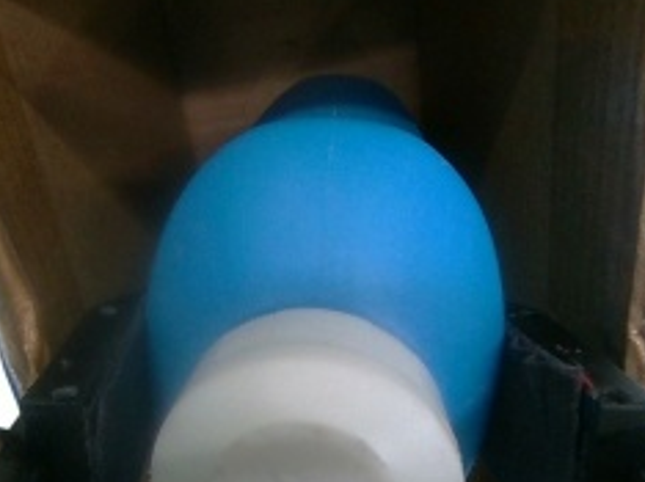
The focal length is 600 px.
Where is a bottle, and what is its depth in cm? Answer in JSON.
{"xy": [326, 296], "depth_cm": 7.3}
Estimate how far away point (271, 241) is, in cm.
7.6
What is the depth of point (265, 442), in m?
0.061
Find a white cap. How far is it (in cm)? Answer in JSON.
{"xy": [310, 477], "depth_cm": 6.1}
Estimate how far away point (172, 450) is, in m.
0.065
